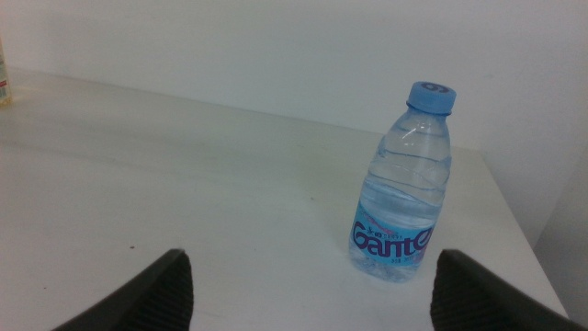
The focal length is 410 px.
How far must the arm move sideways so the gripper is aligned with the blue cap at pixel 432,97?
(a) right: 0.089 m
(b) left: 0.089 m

(a) right: 0.089 m

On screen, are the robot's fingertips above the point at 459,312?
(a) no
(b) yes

(b) yes

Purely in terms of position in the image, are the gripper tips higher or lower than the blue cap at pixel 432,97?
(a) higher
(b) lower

(b) lower

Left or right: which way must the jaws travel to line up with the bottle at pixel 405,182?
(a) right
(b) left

(a) right

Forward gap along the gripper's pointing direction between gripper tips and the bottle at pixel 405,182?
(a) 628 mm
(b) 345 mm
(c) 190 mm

(c) 190 mm

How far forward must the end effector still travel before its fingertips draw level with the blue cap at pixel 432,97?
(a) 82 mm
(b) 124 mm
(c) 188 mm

(c) 188 mm

